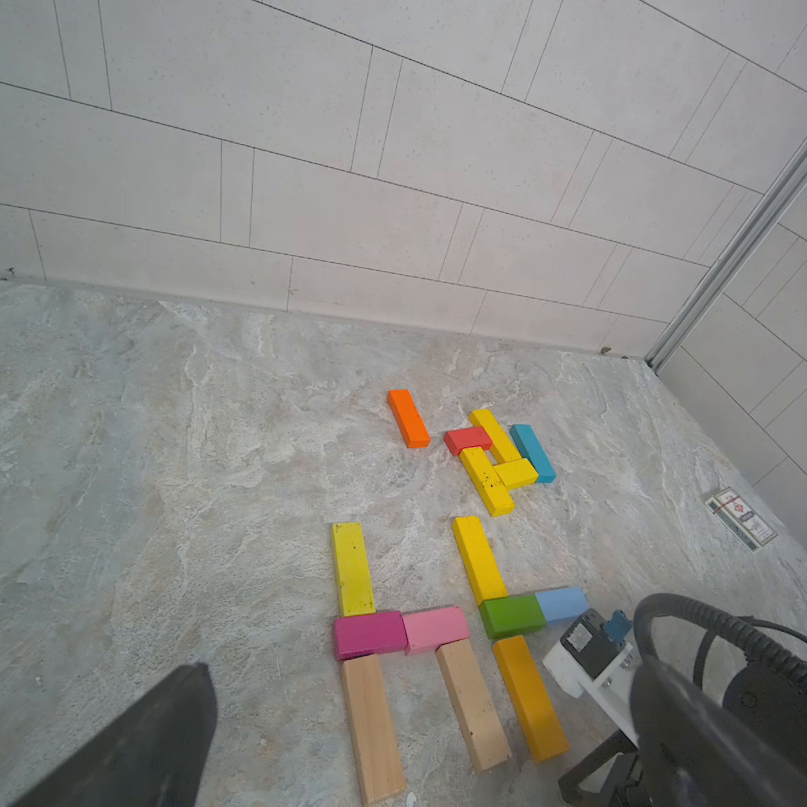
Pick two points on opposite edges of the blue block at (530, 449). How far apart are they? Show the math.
Actual size ≈ 8.7 cm
Edges: (517, 424), (548, 482)
Size in pixels = sqrt((548 - 517)^2 + (482 - 424)^2) = 66 px
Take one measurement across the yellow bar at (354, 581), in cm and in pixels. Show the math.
Actual size ≈ 8.0 cm
Edges: (348, 523), (359, 615)
Size in pixels = sqrt((359 - 348)^2 + (615 - 523)^2) = 93 px
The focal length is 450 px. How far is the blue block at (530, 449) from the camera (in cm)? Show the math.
Distance = focal length * actual size / size in pixels = 450 * 8.7 / 66 = 59.3 cm
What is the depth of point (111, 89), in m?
0.466
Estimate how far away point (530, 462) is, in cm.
58.6
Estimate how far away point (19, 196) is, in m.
0.505
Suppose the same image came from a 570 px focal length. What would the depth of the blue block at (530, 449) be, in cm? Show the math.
Distance = focal length * actual size / size in pixels = 570 * 8.7 / 66 = 75.1 cm
